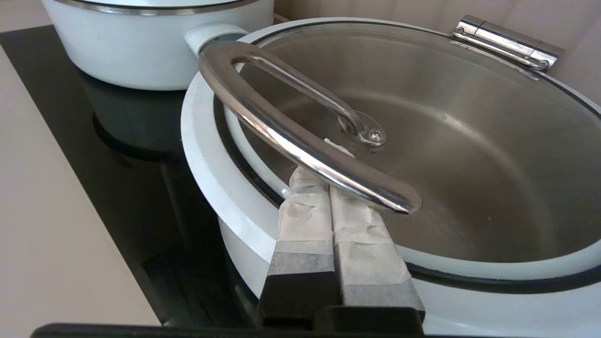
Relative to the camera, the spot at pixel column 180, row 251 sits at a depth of 10.1in.
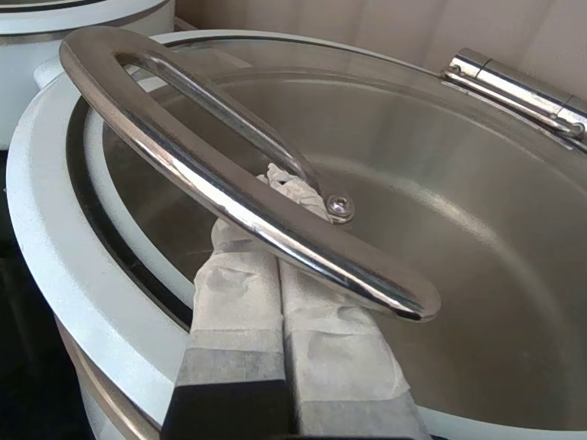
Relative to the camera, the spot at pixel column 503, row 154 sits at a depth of 13.3in.
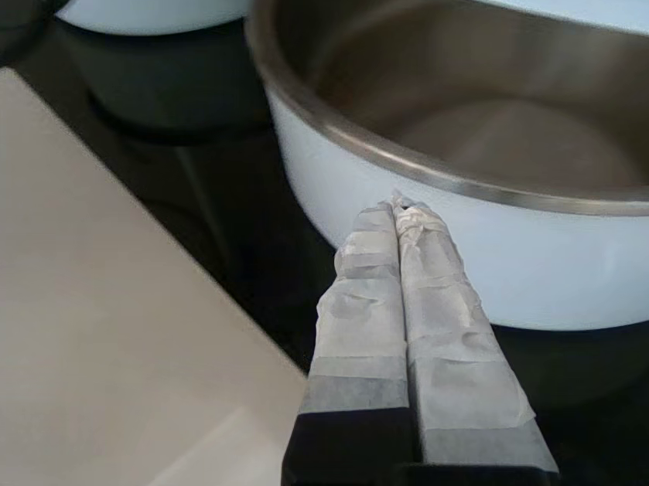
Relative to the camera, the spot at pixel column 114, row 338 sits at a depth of 10.9in.
